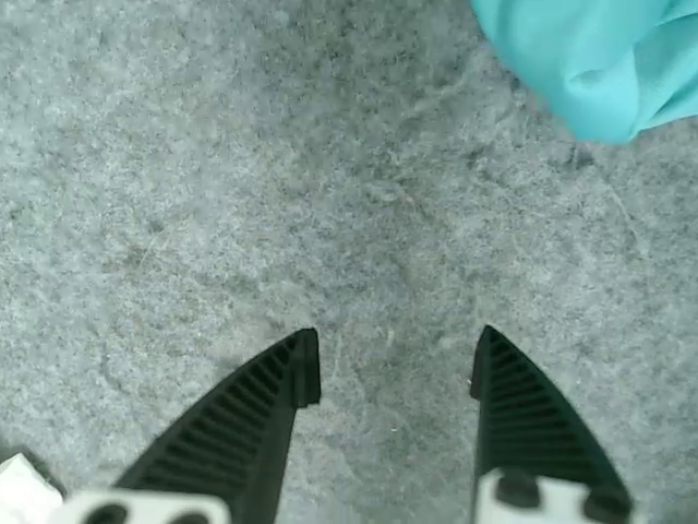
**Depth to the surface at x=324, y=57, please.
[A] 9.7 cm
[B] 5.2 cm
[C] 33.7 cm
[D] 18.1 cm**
[D] 18.1 cm

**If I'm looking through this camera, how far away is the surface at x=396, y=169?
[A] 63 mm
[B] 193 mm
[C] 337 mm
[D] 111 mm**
[B] 193 mm

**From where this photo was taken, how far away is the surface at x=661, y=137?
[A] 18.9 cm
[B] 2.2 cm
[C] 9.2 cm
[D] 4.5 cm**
[A] 18.9 cm

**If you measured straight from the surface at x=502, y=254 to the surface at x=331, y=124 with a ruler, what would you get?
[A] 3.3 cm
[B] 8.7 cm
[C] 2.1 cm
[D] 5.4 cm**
[B] 8.7 cm

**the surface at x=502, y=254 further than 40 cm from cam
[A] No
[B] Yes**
[A] No

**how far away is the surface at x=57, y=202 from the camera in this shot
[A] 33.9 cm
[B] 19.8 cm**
[B] 19.8 cm

